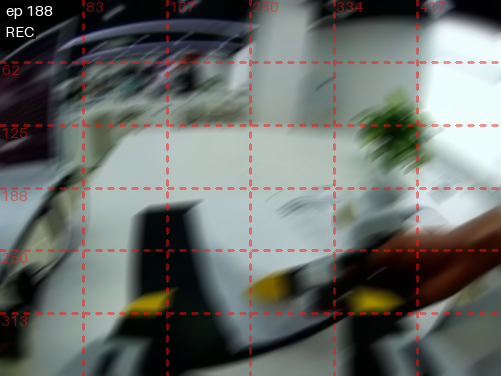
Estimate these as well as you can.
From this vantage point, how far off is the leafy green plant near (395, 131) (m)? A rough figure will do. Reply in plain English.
The leafy green plant near (395, 131) lies at roughly 0.7 meters from the camera.

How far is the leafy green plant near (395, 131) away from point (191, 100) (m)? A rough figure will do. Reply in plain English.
The distance from the leafy green plant near (395, 131) to point (191, 100) is 2.5 meters.

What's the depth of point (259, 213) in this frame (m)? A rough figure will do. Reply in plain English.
The photo places point (259, 213) at a depth of 0.4 meters.

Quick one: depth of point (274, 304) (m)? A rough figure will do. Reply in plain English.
Along the camera's viewing axis, point (274, 304) is 0.2 meters out.

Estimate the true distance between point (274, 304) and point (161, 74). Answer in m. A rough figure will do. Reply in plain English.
The distance of point (274, 304) from point (161, 74) is about 5.4 meters.

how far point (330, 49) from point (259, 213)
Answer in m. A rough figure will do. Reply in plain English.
The vector from point (330, 49) to point (259, 213) has a length of 3.7 meters.

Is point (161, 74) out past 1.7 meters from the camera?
yes

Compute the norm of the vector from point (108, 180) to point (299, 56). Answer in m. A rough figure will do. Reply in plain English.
In the real scene, point (108, 180) and point (299, 56) are separated by 3.1 meters, point to point.

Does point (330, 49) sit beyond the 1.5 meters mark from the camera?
yes

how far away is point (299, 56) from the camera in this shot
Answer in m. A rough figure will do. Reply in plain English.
The scene depth at point (299, 56) is 2.6 meters.

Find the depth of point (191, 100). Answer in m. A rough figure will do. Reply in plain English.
In camera coordinates, point (191, 100) has a depth of 2.5 meters.

